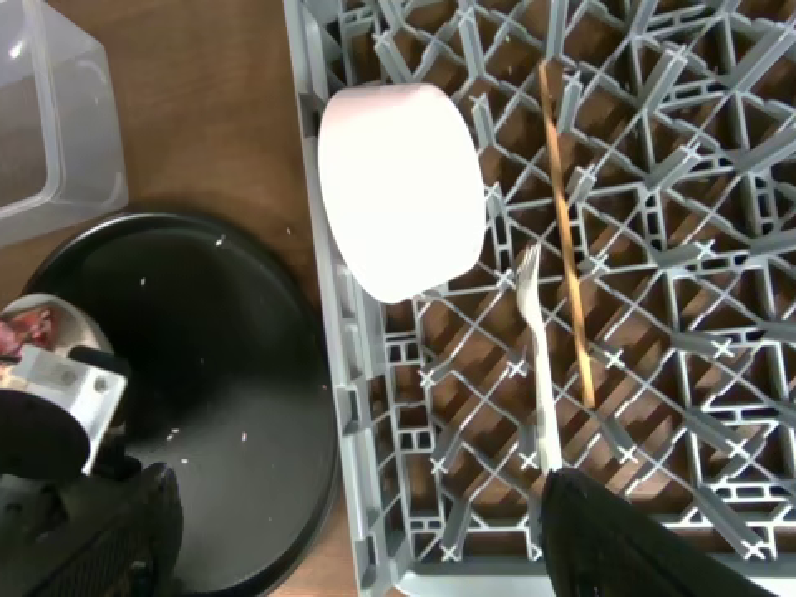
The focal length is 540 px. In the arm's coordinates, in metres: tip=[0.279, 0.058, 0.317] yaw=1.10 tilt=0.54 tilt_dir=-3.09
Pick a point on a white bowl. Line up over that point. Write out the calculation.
White bowl: pixel (402, 181)
Where the gripper would land: (485, 358)
Gap right in the image: about -0.026 m
Gap up in the image: about 0.092 m
Image right, in the arm's axes = (cos(yaw), sin(yaw)) = (cos(1.10), sin(1.10)) = (0.454, 0.891)
Image up, in the arm's axes = (-sin(yaw), cos(yaw)) = (-0.891, 0.454)
Move = gap right * image right + gap up * image up = -0.026 * (0.454, 0.891) + 0.092 * (-0.891, 0.454) = (-0.094, 0.019) m
Goal = tip + move = (0.279, 0.058) + (-0.094, 0.019) = (0.185, 0.077) m
Distance to move = sqrt((-0.094)^2 + 0.019^2) = 0.096 m
Lined up already (within 0.02 m)? 0.096 >= 0.02, so no
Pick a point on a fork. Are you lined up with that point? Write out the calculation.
Fork: pixel (549, 446)
Where the gripper would land: (485, 358)
Gap right in the image: about 0.044 m
Gap up in the image: about -0.058 m
Image right, in the arm's axes = (cos(yaw), sin(yaw)) = (cos(1.10), sin(1.10)) = (0.454, 0.891)
Image up, in the arm's axes = (-sin(yaw), cos(yaw)) = (-0.891, 0.454)
Move = gap right * image right + gap up * image up = 0.044 * (0.454, 0.891) + (-0.058) * (-0.891, 0.454) = (0.072, 0.013) m
Goal = tip + move = (0.279, 0.058) + (0.072, 0.013) = (0.351, 0.071) m
Distance to move = sqrt(0.072^2 + 0.013^2) = 0.073 m
Lined up (within 0.02 m)? 0.073 >= 0.02, so no
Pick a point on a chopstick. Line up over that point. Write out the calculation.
Chopstick: pixel (541, 72)
Where the gripper would land: (485, 358)
Gap right in the image: about 0.041 m
Gap up in the image: about 0.205 m
Image right, in the arm's axes = (cos(yaw), sin(yaw)) = (cos(1.10), sin(1.10)) = (0.454, 0.891)
Image up, in the arm's axes = (-sin(yaw), cos(yaw)) = (-0.891, 0.454)
Move = gap right * image right + gap up * image up = 0.041 * (0.454, 0.891) + 0.205 * (-0.891, 0.454) = (-0.164, 0.130) m
Goal = tip + move = (0.279, 0.058) + (-0.164, 0.130) = (0.115, 0.188) m
Distance to move = sqrt((-0.164)^2 + 0.130^2) = 0.209 m
Lined up already (within 0.02 m)? 0.209 >= 0.02, so no
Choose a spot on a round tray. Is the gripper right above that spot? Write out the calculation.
Round tray: pixel (194, 304)
Where the gripper would land: (485, 358)
Gap right in the image: about -0.252 m
Gap up in the image: about 0.040 m
Image right, in the arm's axes = (cos(yaw), sin(yaw)) = (cos(1.10), sin(1.10)) = (0.454, 0.891)
Image up, in the arm's axes = (-sin(yaw), cos(yaw)) = (-0.891, 0.454)
Move = gap right * image right + gap up * image up = -0.252 * (0.454, 0.891) + 0.040 * (-0.891, 0.454) = (-0.150, -0.206) m
Goal = tip + move = (0.279, 0.058) + (-0.150, -0.206) = (0.129, -0.148) m
Distance to move = sqrt((-0.150)^2 + (-0.206)^2) = 0.255 m
Lined up (within 0.02 m)? 0.255 >= 0.02, so no
